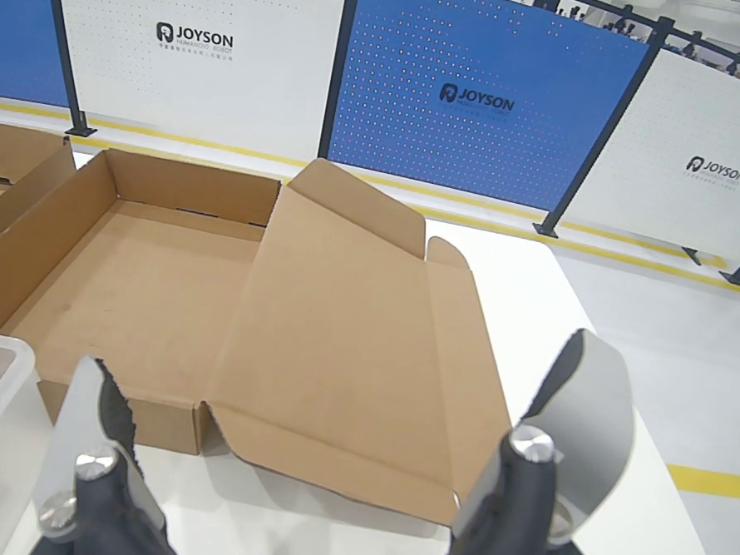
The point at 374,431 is 28 millimeters above the table.
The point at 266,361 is 58 millimeters above the table.
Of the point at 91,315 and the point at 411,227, the point at 411,227 is higher.
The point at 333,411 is 40 millimeters above the table.
